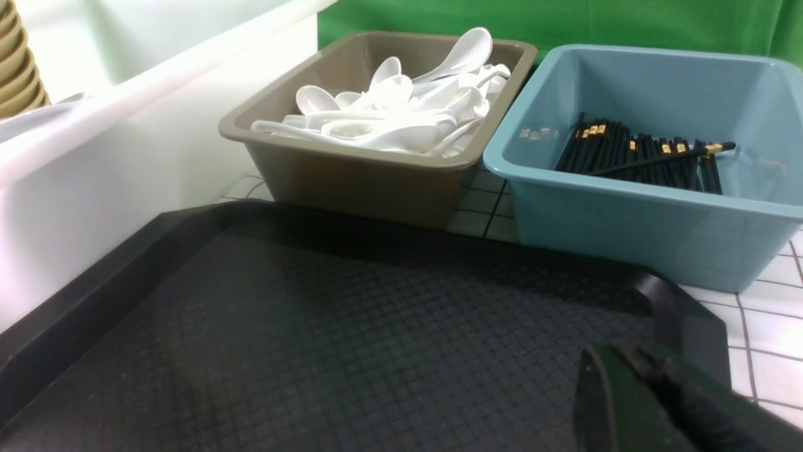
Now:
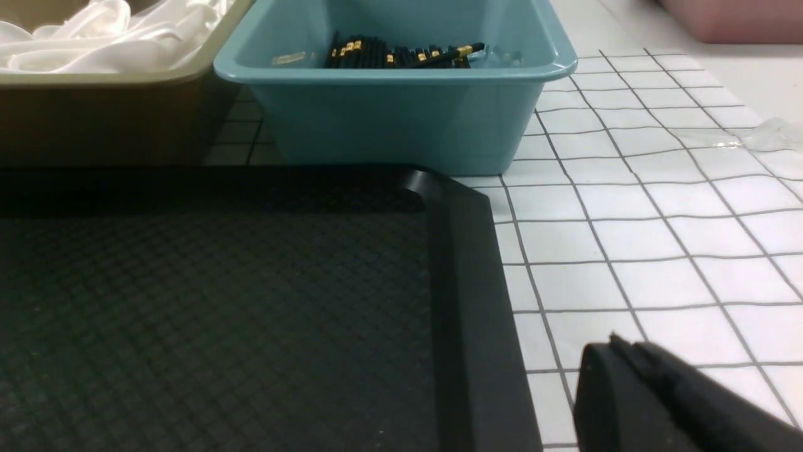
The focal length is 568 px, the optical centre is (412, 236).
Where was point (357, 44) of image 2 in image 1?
[601, 128]
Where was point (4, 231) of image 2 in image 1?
[297, 258]
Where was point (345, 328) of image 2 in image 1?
[563, 417]
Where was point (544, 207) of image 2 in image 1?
[784, 341]
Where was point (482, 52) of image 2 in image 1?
[732, 151]
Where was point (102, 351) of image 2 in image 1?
[362, 382]
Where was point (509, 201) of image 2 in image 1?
[743, 325]
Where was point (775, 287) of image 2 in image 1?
out of view
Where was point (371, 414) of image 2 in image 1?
out of view
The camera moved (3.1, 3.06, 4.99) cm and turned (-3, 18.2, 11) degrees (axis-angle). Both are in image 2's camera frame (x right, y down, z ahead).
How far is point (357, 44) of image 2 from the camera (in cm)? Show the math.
Match in image 1: (601, 128)
Lens distortion: small
Corrected for the turn = (601, 128) rotated by (3, -18.2, -11) degrees = (390, 86)
Shift in y = 86 - 44 = 42 px
Pixels from centre = 86 - 236 = -150 px
Depth = (focal length * move down - pixels from centre * move ahead) / shift = (568 * 3.06 - (-150) * 4.99) / 42 = (1738.08 - (-748.5)) / 42 = 2486.58 / 42 = 59.2 cm
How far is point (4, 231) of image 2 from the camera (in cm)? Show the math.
Match in image 1: (297, 258)
Lens distortion: small
Corrected for the turn = (297, 258) rotated by (3, -18.2, -11) degrees = (95, 272)
Shift in x = 95 - 4 = 91 px
Pixels from centre = 95 - 412 = -317 px
Depth = (focal length * move right - pixels from centre * move ahead) / shift = (568 * 3.1 - (-317) * 4.99) / 91 = (1760.8 - (-1581.83)) / 91 = 3342.63 / 91 = 36.7 cm
